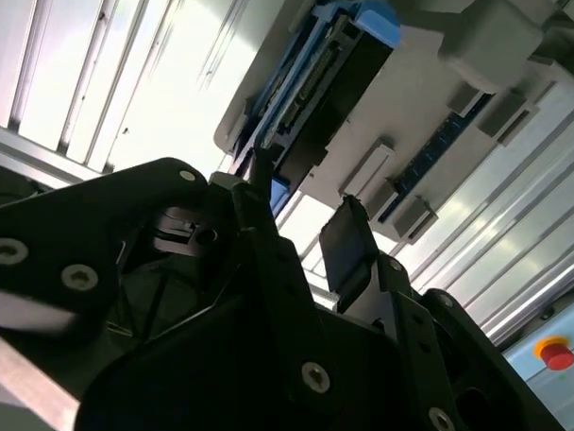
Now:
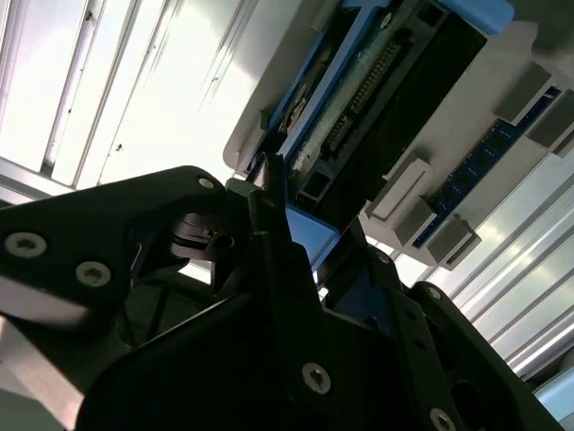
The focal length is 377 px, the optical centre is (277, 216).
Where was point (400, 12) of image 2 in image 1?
[335, 27]
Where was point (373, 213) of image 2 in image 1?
[344, 191]
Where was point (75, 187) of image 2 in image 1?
[85, 165]
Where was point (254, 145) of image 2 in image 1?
[239, 128]
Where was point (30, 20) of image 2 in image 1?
[52, 19]
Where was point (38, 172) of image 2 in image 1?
[54, 151]
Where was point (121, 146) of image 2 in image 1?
[127, 129]
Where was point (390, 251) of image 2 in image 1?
hidden
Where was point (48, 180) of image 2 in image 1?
[63, 158]
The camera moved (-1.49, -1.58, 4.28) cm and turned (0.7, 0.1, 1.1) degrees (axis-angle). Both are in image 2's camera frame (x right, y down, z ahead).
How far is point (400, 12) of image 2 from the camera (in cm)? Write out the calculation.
Match in image 1: (335, 27)
Lens distortion: small
Without the rotation = (335, 27) rotated by (-0.7, -0.1, -1.1) degrees = (330, 32)
Shift in x = 330 - 400 = -70 px
Pixels from centre = 330 - 277 = 53 px
Depth = (focal length · move right - pixels from centre · move ahead) / shift = (377 · (-1.49) - 53 · 4.28) / (-70) = (-561.73 - 226.84) / (-70) = -788.57 / (-70) = 11.3 cm
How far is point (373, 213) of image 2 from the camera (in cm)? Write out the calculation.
Match in image 1: (344, 191)
Lens distortion: small
Without the rotation = (344, 191) rotated by (-0.7, -0.1, -1.1) degrees = (343, 194)
Shift in x = 343 - 373 = -30 px
Pixels from centre = 343 - 277 = 66 px
Depth = (focal length · move right - pixels from centre · move ahead) / shift = (377 · (-1.49) - 66 · 4.28) / (-30) = (-561.73 - 282.48) / (-30) = -844.21 / (-30) = 28.1 cm
